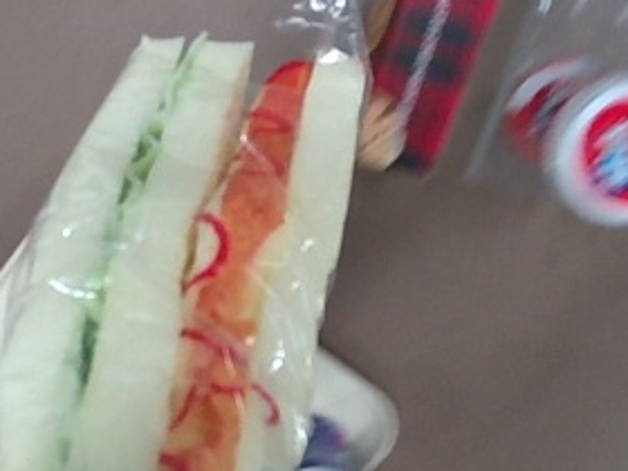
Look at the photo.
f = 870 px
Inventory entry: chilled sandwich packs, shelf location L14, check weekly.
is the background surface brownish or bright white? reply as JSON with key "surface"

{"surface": "brownish"}

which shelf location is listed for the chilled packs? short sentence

The shelf location is L14.

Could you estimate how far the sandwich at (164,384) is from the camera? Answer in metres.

0.125 m.

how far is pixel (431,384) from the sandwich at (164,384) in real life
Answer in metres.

0.456 m.

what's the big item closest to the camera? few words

a plastic-wrapped sandwich

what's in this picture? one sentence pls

A sandwich in clear plastic wrap is close to the camera, with a red and black item and a clear container with a red and white round end behind it on a brownish surface.

